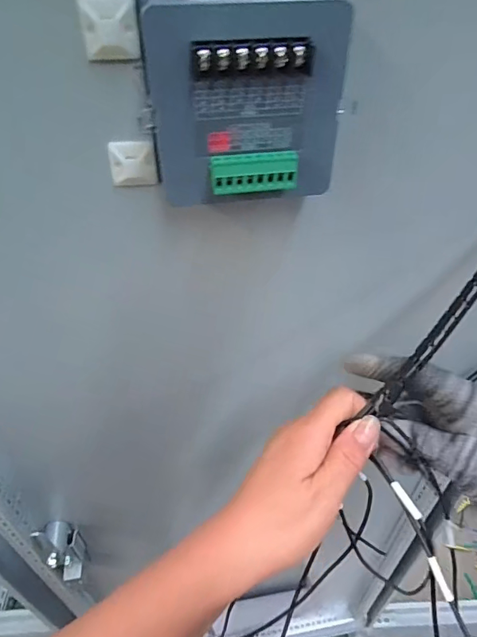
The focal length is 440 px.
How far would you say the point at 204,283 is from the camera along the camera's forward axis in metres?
0.510

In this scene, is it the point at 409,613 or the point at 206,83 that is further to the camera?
the point at 409,613

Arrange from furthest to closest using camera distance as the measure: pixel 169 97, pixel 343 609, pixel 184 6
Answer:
pixel 343 609 > pixel 169 97 > pixel 184 6

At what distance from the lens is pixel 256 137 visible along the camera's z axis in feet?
0.713

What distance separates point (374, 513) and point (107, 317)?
1.821 ft

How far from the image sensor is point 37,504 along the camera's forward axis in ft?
1.572

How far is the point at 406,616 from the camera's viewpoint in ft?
3.787

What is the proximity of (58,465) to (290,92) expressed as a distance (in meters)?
0.442

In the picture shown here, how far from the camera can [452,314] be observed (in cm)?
28.8

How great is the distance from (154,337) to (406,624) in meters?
1.130

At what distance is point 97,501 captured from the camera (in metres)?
0.520

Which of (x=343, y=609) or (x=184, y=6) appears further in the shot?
(x=343, y=609)

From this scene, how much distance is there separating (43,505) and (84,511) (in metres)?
0.051

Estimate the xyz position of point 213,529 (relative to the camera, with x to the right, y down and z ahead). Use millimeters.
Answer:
(-15, 130, 275)

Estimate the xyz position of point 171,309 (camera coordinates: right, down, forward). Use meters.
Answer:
(-0.078, -0.011, 0.509)

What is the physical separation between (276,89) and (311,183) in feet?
0.174

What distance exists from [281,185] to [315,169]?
0.026 metres

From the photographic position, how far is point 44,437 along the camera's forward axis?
1.512ft

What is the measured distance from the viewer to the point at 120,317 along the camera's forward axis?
1.594 feet

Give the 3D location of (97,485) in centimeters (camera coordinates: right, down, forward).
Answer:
(-16.3, 19.1, 51.5)

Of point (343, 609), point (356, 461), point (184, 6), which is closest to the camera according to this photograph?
point (184, 6)

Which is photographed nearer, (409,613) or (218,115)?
(218,115)

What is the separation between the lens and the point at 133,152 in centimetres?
24.1
